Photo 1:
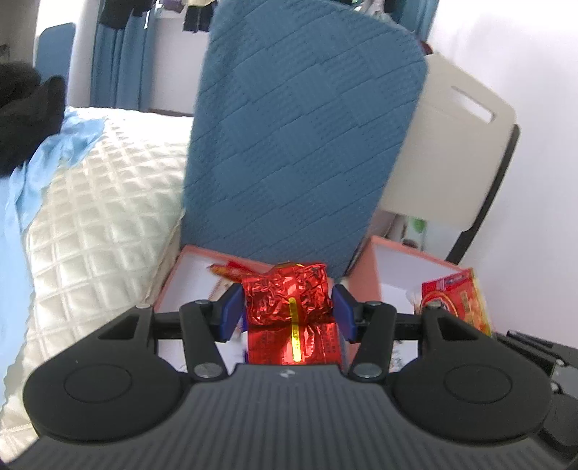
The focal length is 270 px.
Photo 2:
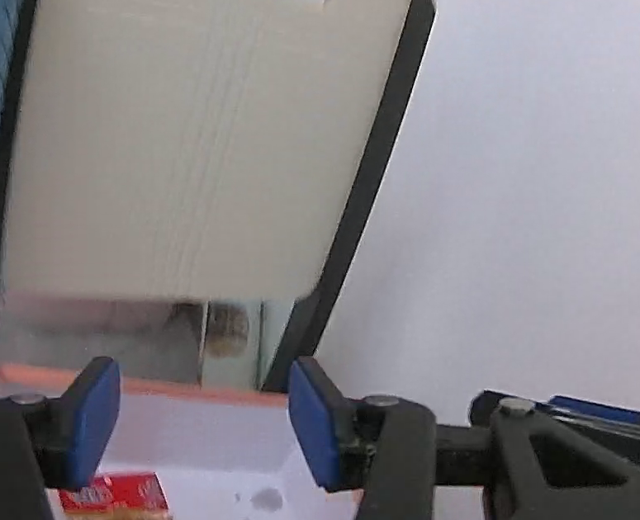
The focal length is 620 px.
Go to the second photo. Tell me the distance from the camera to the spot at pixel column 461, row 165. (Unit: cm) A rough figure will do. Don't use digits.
Sixty-eight centimetres.
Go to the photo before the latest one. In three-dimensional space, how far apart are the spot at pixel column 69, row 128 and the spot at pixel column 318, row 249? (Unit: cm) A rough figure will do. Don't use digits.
Sixty-five centimetres.
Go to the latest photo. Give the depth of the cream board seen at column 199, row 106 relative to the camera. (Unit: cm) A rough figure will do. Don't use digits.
Forty-four centimetres.
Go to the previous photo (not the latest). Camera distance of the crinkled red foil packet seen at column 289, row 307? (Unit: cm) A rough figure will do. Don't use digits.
Fourteen centimetres.
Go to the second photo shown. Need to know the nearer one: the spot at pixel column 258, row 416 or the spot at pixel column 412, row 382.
The spot at pixel column 258, row 416.
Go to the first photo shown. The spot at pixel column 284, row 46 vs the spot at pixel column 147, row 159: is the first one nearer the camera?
Yes.
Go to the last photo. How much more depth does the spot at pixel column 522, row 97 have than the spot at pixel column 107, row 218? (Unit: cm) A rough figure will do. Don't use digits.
Fourteen centimetres.
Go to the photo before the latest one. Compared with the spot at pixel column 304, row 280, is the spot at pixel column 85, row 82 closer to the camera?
No.
